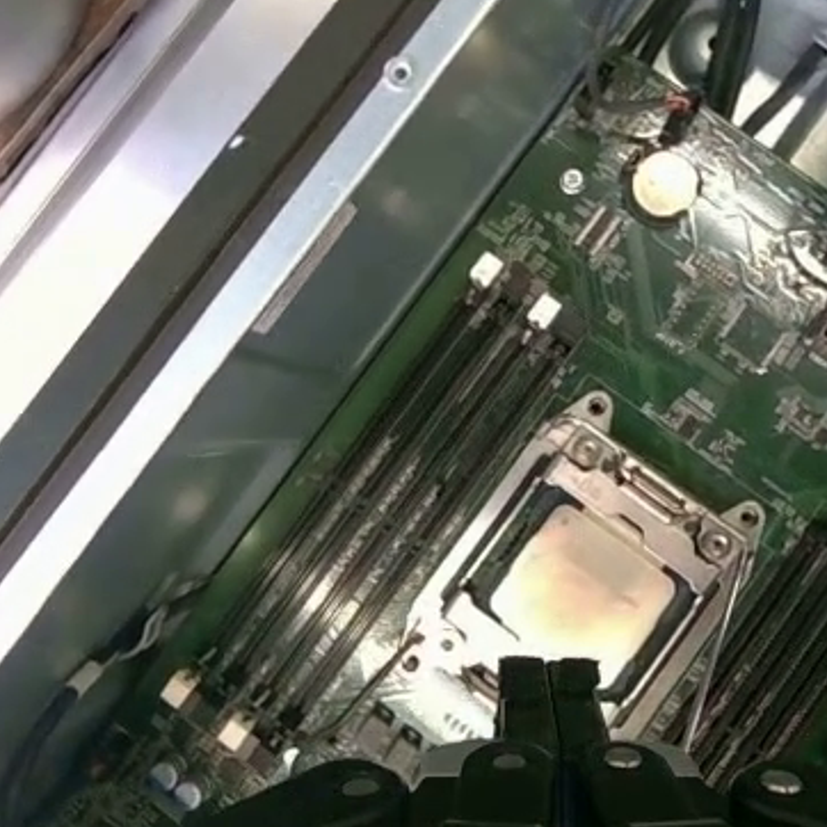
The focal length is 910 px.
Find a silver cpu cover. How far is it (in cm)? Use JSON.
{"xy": [592, 558], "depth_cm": 26.2}
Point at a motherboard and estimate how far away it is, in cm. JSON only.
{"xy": [684, 432], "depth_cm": 27.2}
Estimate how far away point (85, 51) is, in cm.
30.2
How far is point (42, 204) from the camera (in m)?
0.308
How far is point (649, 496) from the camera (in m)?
0.265
